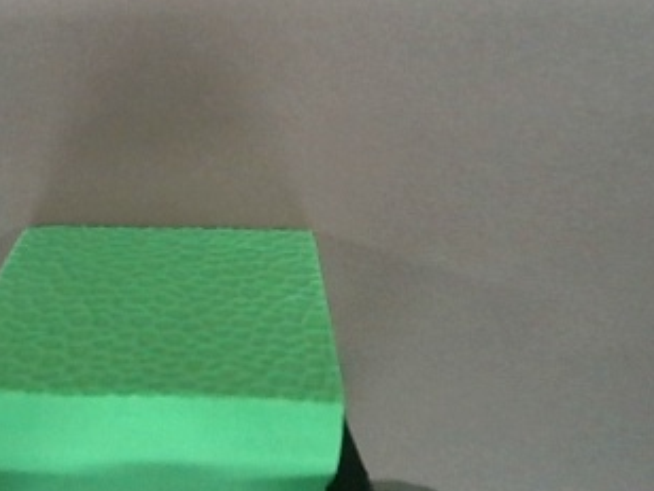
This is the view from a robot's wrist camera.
What distance separates the green block @ (139, 345) from pixel (304, 15)? Use a full sentence.
The distance of the green block @ (139, 345) from pixel (304, 15) is about 0.070 m.

quick q: pixel (483, 35) farther from cam than the green block @ (139, 345)? (yes/no)
yes

Camera distance of pixel (304, 15)? Use a full sentence.
Pixel (304, 15) is at a depth of 0.156 m.

Quick one: how much further out is pixel (398, 171) than pixel (58, 360)? Use a full sentence.
The depth of pixel (398, 171) minus the depth of pixel (58, 360) comes out to 0.046 m.

What is the distance between the camera and pixel (168, 224)? Use a full sentence.
From where the picture was taken, pixel (168, 224) is about 0.171 m away.

